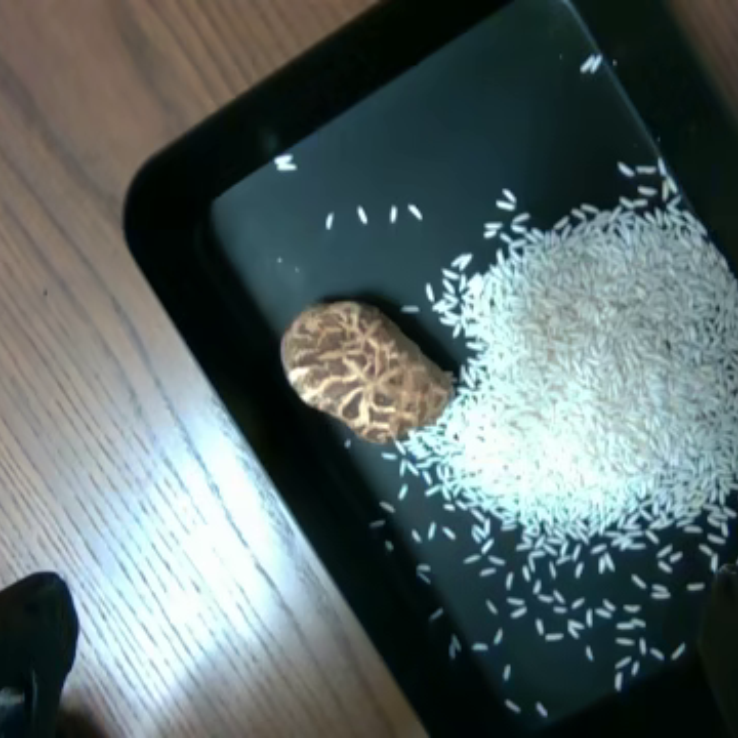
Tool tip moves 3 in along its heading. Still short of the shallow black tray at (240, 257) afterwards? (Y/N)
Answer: Y.
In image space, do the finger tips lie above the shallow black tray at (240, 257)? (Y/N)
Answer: N.
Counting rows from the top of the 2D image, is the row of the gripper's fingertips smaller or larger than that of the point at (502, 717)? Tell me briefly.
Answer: The row number is smaller for the gripper's fingertips.
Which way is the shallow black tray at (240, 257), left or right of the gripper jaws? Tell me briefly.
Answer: Going by the photo, left.
